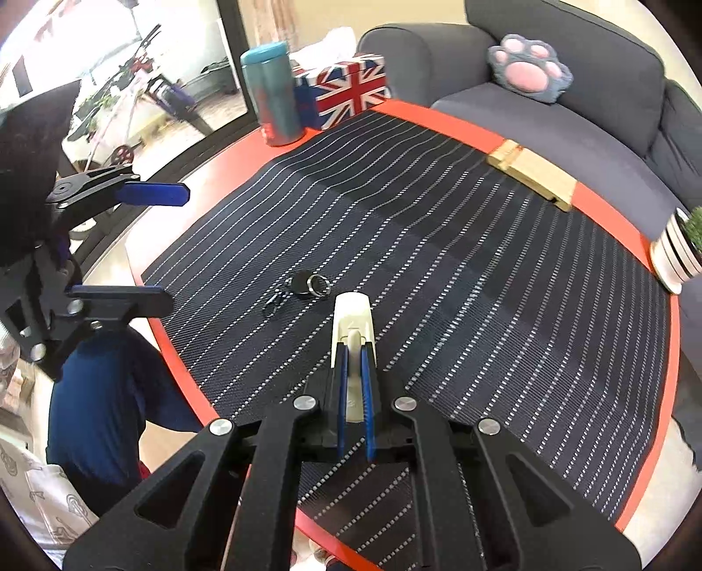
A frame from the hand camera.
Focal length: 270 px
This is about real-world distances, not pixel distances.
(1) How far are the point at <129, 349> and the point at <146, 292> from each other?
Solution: Roughly 27 cm.
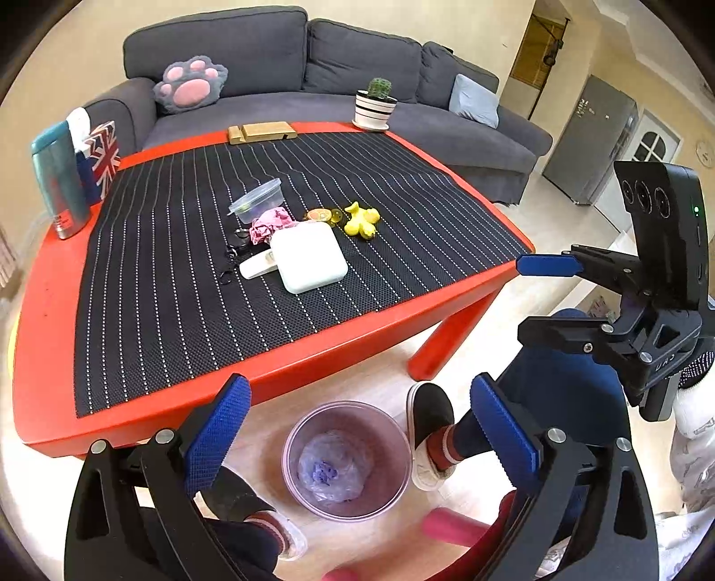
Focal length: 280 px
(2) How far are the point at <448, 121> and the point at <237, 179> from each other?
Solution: Roughly 113 cm.
